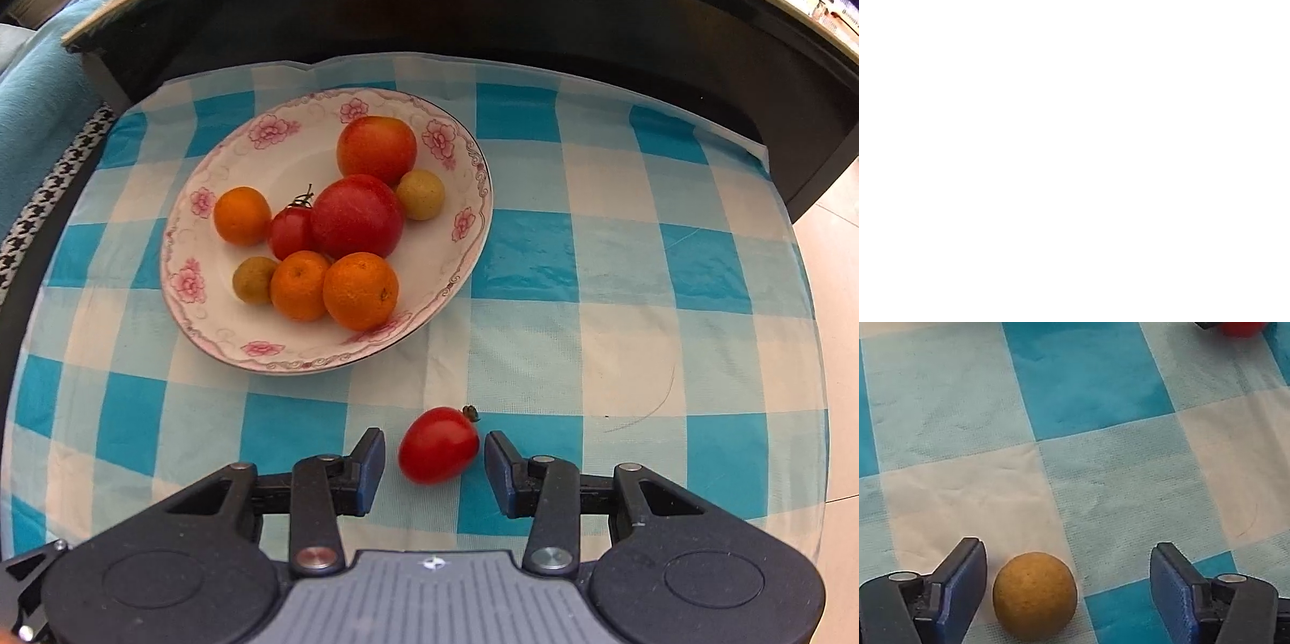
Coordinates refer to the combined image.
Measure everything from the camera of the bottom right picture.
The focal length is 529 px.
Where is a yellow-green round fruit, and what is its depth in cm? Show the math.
Position in the image: (1034, 596)
Edge pixels: (993, 610), (1075, 583)
Apparent span = sqrt((1075 - 993)^2 + (610 - 583)^2) = 86 px
Actual span: about 2.6 cm
Distance from the camera = focal length * actual span / apparent span = 529 * 2.6 / 86 = 16.0 cm
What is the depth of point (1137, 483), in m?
0.189
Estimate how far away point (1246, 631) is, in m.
0.082
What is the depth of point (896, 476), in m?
0.176
